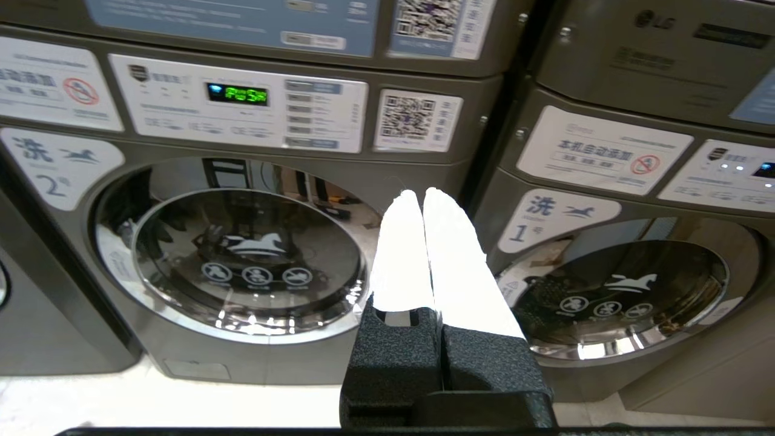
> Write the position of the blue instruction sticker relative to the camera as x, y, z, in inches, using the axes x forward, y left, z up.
[16.4, -2.1, 8.0]
